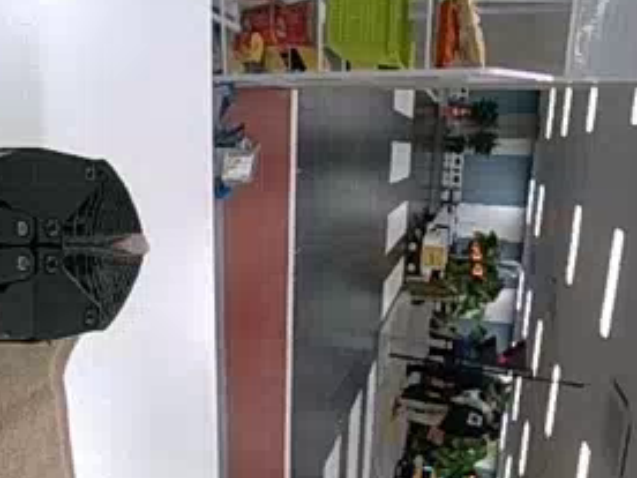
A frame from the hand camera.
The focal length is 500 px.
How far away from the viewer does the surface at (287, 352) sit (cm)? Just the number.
323.9
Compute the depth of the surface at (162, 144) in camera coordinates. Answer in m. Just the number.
0.412
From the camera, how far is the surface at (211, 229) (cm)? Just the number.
50.2
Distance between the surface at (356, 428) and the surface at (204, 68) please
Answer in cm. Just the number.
566.6
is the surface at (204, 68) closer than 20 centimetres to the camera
nope
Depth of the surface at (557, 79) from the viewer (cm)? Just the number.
135.1
